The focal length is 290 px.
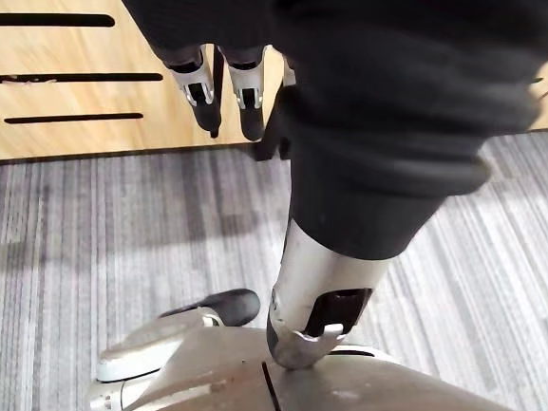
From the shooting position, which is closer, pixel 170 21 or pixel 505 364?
pixel 170 21

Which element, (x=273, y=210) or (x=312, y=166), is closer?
(x=312, y=166)

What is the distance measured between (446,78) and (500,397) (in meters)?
0.88

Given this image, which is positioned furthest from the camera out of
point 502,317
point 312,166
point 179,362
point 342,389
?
point 502,317

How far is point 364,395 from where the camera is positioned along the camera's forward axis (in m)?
0.09

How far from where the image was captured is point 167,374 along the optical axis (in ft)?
0.49

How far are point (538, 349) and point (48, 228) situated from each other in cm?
114.9

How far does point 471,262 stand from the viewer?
29.01 inches

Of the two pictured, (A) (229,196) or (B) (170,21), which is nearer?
(B) (170,21)

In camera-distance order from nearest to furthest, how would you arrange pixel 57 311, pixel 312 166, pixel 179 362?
pixel 312 166 < pixel 179 362 < pixel 57 311

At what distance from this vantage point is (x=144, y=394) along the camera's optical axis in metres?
0.12

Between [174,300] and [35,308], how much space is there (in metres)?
0.25

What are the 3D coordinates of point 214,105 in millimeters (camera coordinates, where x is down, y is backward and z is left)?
(-63, -181, 37)

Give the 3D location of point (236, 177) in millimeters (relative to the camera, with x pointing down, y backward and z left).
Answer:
(-66, -691, 88)

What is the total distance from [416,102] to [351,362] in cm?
10.1

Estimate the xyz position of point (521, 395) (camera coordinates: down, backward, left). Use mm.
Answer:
(433, -633, -565)

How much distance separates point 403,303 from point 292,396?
25.90 inches

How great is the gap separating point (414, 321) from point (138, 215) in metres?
0.66

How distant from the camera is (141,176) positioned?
659 millimetres

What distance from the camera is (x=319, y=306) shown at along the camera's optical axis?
0.08 meters

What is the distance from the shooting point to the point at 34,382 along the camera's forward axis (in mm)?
512

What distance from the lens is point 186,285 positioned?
0.59 m

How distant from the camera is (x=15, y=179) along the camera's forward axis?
2.032ft
